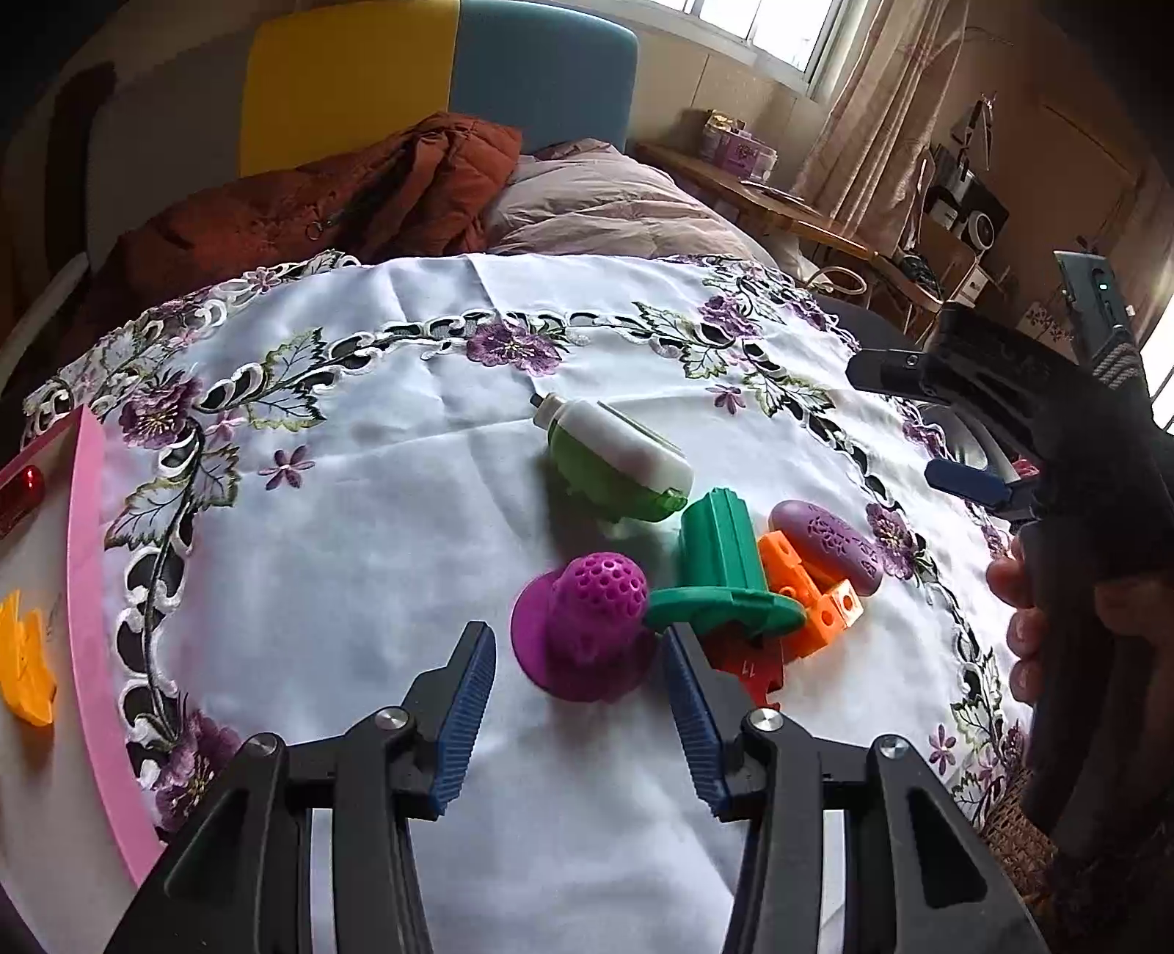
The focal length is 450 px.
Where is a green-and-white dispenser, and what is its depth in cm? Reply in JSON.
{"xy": [617, 463], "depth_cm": 16.6}
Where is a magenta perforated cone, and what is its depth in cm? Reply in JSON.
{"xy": [588, 624], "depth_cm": 13.8}
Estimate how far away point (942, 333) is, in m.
0.094
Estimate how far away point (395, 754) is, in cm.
6.3
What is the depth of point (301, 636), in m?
0.139
